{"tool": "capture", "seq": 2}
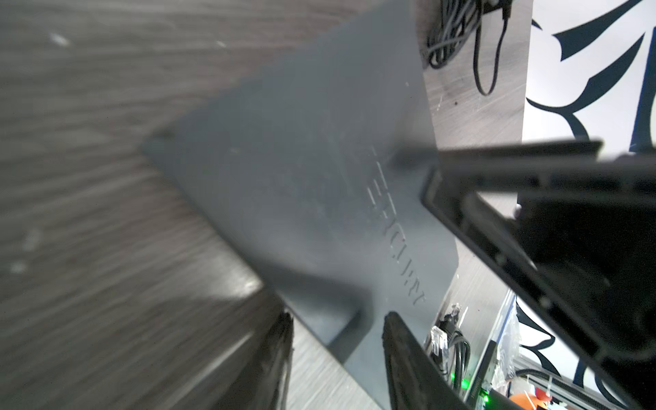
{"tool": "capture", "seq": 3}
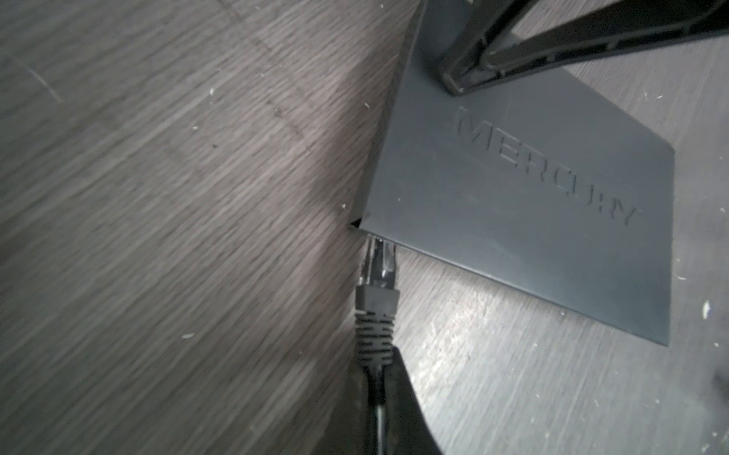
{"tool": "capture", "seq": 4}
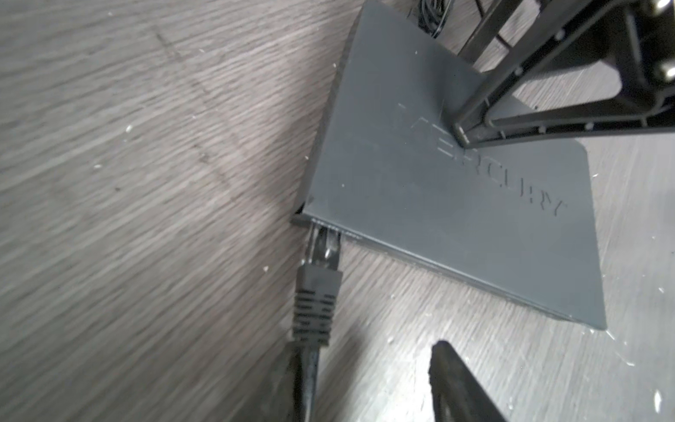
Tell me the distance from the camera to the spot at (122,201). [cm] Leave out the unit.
9.6

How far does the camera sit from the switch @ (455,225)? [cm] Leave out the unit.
11.5

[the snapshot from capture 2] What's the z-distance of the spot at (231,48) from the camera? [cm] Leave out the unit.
7.1

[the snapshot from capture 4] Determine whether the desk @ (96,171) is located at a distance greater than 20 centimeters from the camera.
No.

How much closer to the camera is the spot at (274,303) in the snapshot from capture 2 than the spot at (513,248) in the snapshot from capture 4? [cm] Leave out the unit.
3.2

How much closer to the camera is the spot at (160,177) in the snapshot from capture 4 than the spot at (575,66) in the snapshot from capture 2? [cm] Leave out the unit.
27.9

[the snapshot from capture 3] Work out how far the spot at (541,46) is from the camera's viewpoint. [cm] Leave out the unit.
8.4

